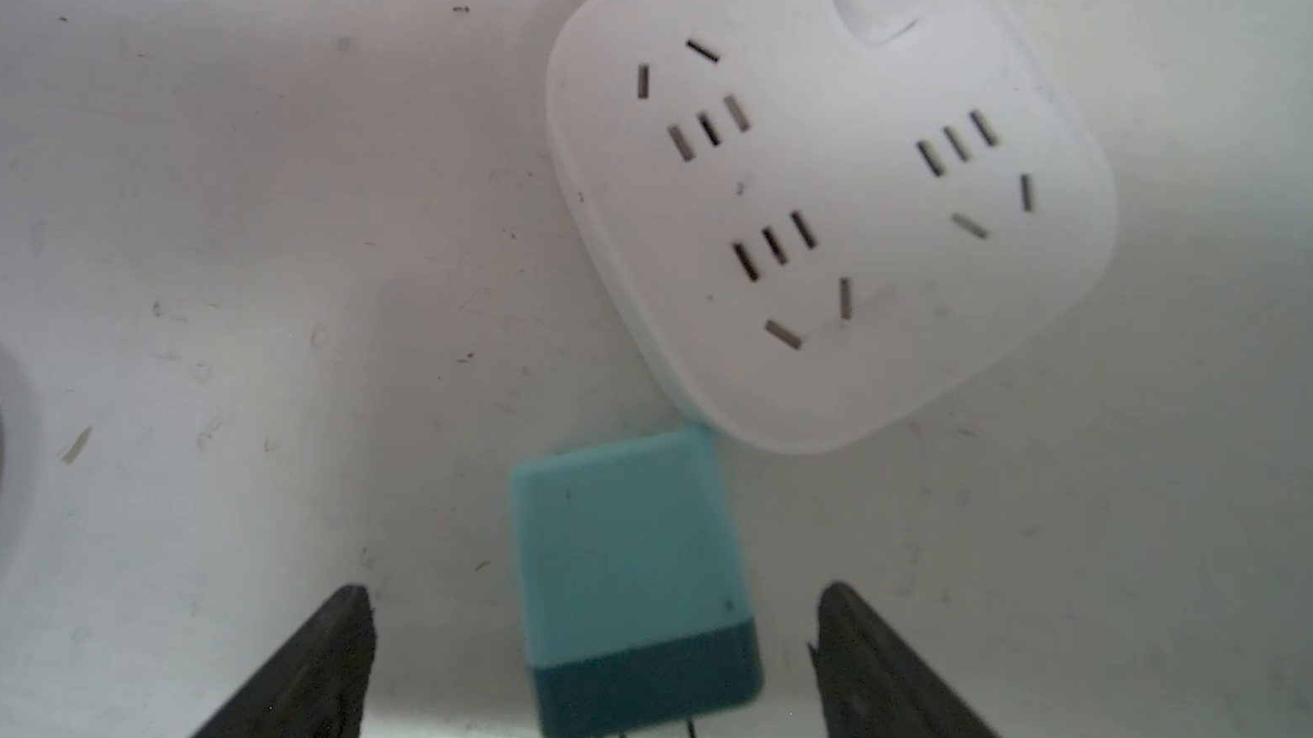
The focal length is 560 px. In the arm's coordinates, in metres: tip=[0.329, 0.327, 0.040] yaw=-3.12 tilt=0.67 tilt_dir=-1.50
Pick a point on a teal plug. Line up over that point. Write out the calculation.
Teal plug: at (633, 593)
Where the gripper would land: (589, 602)
Gap right in the picture ≈ 0.008 m
Gap up in the picture ≈ 0.002 m
Picture right, in the arm's axes = (cos(yaw), sin(yaw)) = (cos(-3.12), sin(-3.12)) = (-1.000, -0.022)
Picture up, in the arm's axes = (-sin(yaw), cos(yaw)) = (0.022, -1.000)
Move = gap right × picture right + gap up × picture up = 0.008 × (-1.000, -0.022) + 0.002 × (0.022, -1.000) = (-0.008, -0.002) m
Target = tip + move = (0.329, 0.327) + (-0.008, -0.002) = (0.321, 0.325) m
Distance to move = √((-0.008)² + (-0.002)²) = 0.008 m
Lined up to begin with (within 0.02 m)? 0.008 < 0.02, so yes
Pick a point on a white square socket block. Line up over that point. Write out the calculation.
White square socket block: at (828, 157)
Where the gripper would land: (589, 602)
Gap right in the picture ≈ 0.047 m
Gap up in the picture ≈ 0.076 m
Picture right, in the arm's axes = (cos(yaw), sin(yaw)) = (cos(-3.12), sin(-3.12)) = (-1.000, -0.022)
Picture up, in the arm's axes = (-sin(yaw), cos(yaw)) = (0.022, -1.000)
Move = gap right × picture right + gap up × picture up = 0.047 × (-1.000, -0.022) + 0.076 × (0.022, -1.000) = (-0.045, -0.077) m
Target = tip + move = (0.329, 0.327) + (-0.045, -0.077) = (0.284, 0.250) m
Distance to move = √((-0.045)² + (-0.077)²) = 0.089 m
Lined up to begin with (within 0.02 m)? 0.089 ≥ 0.02, so no
